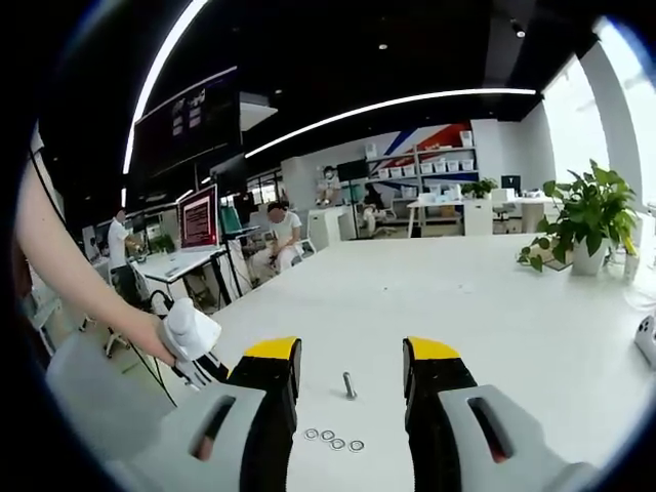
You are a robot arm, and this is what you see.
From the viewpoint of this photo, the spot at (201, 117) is 580 mm away.
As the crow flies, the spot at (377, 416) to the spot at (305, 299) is 456 mm.
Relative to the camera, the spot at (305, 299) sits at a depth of 651 mm.
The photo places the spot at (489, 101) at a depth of 3549 mm.
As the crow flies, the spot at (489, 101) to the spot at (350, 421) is 6082 mm.
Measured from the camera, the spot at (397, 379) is 300 mm away.
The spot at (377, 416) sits 234 mm from the camera.
